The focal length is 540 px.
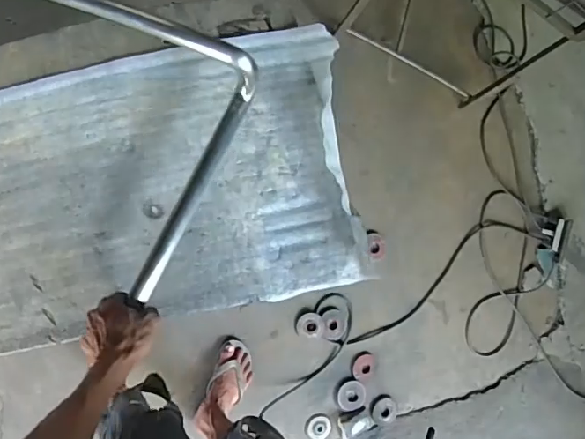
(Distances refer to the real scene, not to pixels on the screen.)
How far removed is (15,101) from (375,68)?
1.061 meters

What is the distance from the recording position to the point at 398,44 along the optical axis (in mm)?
1537

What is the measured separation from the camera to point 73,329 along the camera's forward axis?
0.693 m

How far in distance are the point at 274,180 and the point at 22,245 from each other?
366 millimetres

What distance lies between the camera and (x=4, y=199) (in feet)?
2.220

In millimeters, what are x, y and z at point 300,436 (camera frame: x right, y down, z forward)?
(45, 577, 1394)

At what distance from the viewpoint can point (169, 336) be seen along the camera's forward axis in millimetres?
1332

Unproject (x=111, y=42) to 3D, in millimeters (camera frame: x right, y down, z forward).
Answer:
(-243, -263, 727)

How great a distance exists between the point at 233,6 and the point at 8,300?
55.1cm

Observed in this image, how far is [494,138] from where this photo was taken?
1.648 meters

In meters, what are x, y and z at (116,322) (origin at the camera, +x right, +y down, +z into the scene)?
(-0.197, 0.116, 0.578)

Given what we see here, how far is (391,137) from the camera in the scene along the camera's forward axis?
4.891ft

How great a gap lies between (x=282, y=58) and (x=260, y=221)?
246 millimetres

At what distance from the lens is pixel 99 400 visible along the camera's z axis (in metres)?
0.501

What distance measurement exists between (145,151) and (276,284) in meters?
0.260

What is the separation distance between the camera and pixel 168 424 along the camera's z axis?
2.333ft

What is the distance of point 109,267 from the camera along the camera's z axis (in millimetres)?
706
